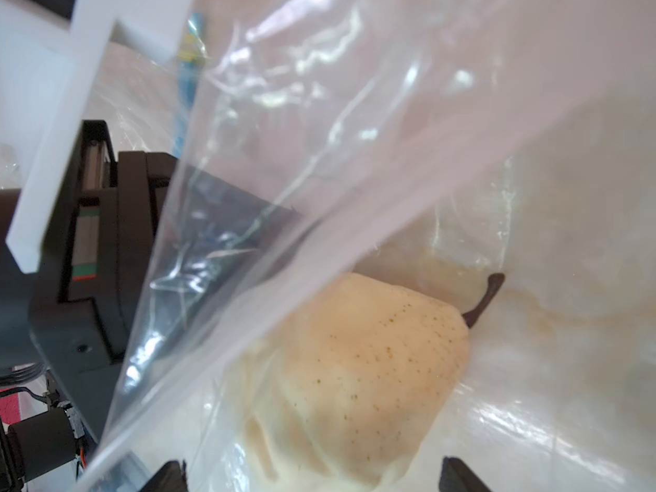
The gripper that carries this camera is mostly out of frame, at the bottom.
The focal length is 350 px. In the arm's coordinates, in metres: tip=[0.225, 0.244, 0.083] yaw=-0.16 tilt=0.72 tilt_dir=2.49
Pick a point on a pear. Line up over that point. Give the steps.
Pear: at (359, 380)
Where the gripper would land: (328, 465)
Error right in the image ≈ 0.004 m
Error up in the image ≈ 0.022 m
Image right, in the arm's axes = (cos(yaw), sin(yaw)) = (cos(-0.16), sin(-0.16)) = (0.987, -0.159)
Image up, in the arm's axes = (-sin(yaw), cos(yaw)) = (0.159, 0.987)
Move = error right × image right + error up × image up = 0.004 × (0.987, -0.159) + 0.022 × (0.159, 0.987) = (0.007, 0.021) m
Goal = tip + move = (0.225, 0.244) + (0.007, 0.021) = (0.232, 0.265) m
Length of the move = √(0.007² + 0.021²) = 0.022 m
Lined up before the move (within 0.02 m)? 0.022 ≥ 0.02, so no
